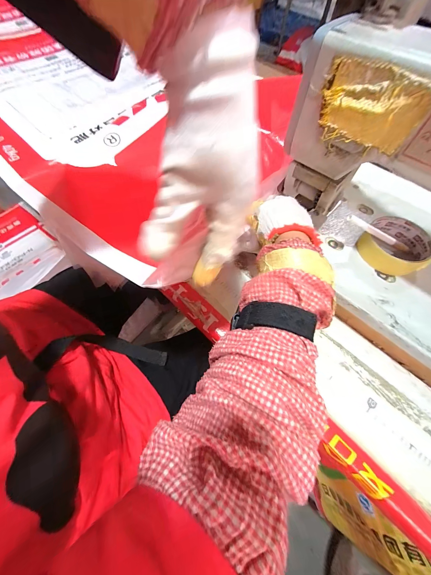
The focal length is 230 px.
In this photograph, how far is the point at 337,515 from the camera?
56.5 cm

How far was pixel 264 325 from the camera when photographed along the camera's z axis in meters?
0.187

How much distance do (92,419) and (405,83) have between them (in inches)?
17.66

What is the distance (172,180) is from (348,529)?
78.4 cm

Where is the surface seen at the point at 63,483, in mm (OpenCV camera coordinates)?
(-109, 139, 169)

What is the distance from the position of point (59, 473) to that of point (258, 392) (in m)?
0.158

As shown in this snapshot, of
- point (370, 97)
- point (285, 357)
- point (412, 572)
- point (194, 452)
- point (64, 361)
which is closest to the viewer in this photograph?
point (194, 452)

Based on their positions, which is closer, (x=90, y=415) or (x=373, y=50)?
(x=373, y=50)

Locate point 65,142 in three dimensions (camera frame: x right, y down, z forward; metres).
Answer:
(-0.277, -0.270, 0.411)

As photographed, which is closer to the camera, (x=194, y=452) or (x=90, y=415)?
(x=194, y=452)

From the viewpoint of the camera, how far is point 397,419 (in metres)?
0.281

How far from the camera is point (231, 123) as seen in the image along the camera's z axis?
11.8 cm

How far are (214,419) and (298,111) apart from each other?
0.311 meters

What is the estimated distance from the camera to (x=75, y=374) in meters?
0.293

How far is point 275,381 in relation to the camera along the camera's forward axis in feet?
0.525

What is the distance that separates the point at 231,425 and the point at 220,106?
182mm

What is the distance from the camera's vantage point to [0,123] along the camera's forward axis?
1.402ft

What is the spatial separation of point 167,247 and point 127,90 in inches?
21.49

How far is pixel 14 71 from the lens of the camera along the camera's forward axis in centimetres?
52.4

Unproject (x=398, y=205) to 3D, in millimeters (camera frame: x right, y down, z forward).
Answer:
(300, -135, 375)

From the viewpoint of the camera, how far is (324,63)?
20.6 centimetres

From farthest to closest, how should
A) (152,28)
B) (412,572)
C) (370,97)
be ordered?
1. (412,572)
2. (370,97)
3. (152,28)

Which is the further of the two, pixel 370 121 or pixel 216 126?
pixel 370 121
